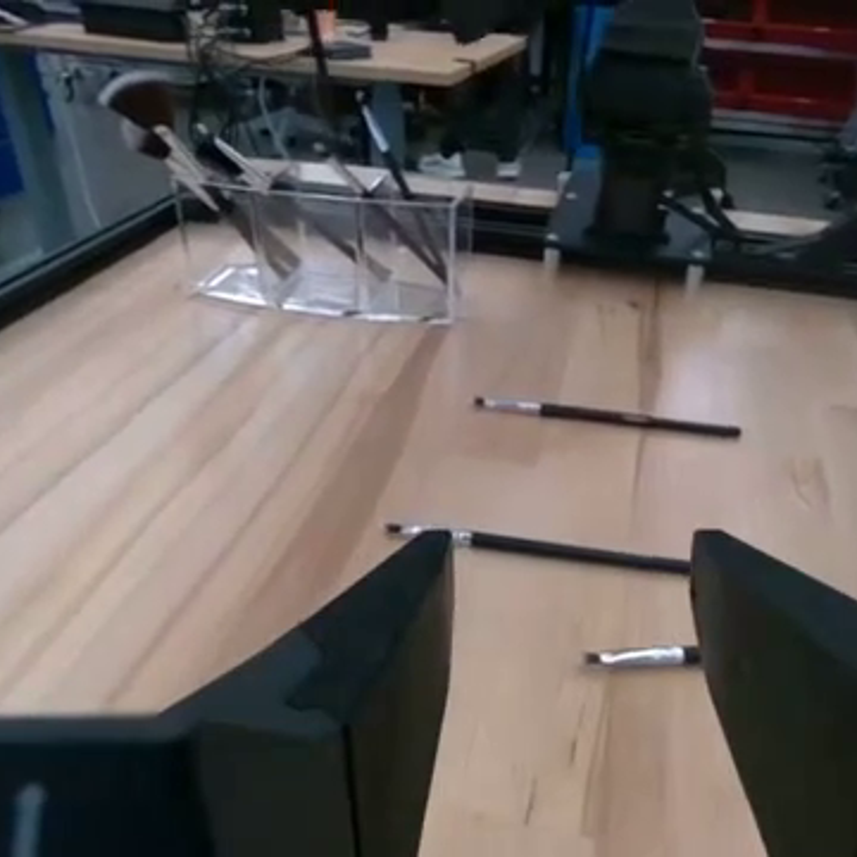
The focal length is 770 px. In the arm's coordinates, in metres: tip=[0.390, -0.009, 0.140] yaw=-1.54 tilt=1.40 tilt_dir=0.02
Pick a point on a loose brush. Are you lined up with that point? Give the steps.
Loose brush: at (536, 553)
Spot straight below the gripper: below the picture
Offset right in the picture ≈ 0.012 m
Offset up in the picture ≈ 0.172 m
Picture right, in the arm's axes = (cos(yaw), sin(yaw)) = (cos(-1.54), sin(-1.54)) = (0.031, -1.000)
Picture up, in the arm's axes = (-sin(yaw), cos(yaw)) = (1.000, 0.031)
Move = offset right * picture right + offset up * picture up = 0.012 * (0.031, -1.000) + 0.172 * (1.000, 0.031) = (0.172, -0.007) m
Goal = tip + move = (0.390, -0.009) + (0.172, -0.007) = (0.562, -0.016) m
Distance to move = sqrt(0.172^2 + (-0.007)^2) = 0.172 m
Lined up (within 0.02 m)? 0.172 >= 0.02, so no
